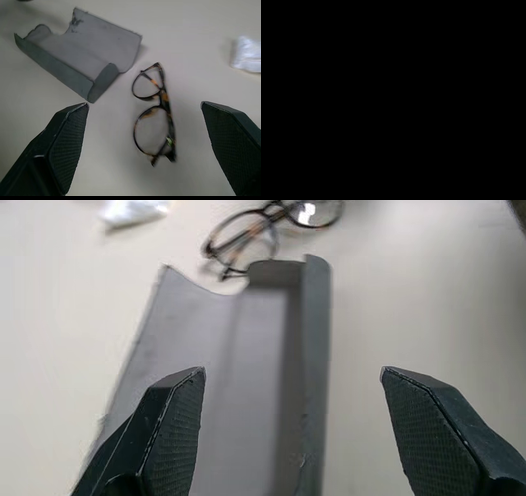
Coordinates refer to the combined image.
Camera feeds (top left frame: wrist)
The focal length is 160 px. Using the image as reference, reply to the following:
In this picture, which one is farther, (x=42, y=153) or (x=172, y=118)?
(x=172, y=118)

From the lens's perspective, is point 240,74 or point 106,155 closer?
point 106,155

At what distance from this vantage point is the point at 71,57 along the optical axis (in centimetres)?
25.8

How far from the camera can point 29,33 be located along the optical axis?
291 millimetres

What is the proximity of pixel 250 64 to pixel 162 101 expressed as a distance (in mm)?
139

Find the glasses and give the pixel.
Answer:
(154, 114)

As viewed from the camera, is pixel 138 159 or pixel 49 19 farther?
pixel 49 19

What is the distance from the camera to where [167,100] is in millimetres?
205

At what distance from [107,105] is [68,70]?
2.52 inches

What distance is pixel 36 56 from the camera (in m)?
0.23

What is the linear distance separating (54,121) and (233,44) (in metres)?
0.29

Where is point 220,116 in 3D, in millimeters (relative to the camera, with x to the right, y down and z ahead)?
(47, 10, 80)

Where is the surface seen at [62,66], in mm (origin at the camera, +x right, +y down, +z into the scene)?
(-82, -40, 203)

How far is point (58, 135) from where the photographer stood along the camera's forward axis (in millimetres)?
63

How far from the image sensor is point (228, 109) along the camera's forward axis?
78mm

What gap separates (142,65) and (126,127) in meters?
0.10

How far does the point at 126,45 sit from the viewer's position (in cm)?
26.3

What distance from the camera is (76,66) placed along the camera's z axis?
9.75 inches
